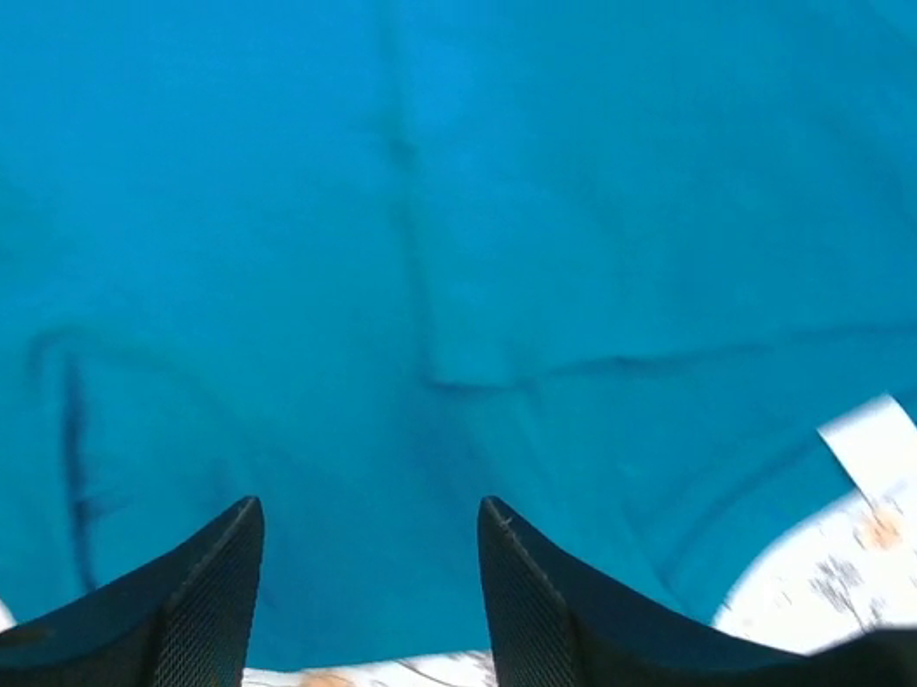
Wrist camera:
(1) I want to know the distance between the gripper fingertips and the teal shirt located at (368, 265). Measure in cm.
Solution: 11.1 cm.
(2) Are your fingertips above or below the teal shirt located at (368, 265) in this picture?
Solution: Below.
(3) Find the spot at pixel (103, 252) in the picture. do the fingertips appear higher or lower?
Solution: Lower.
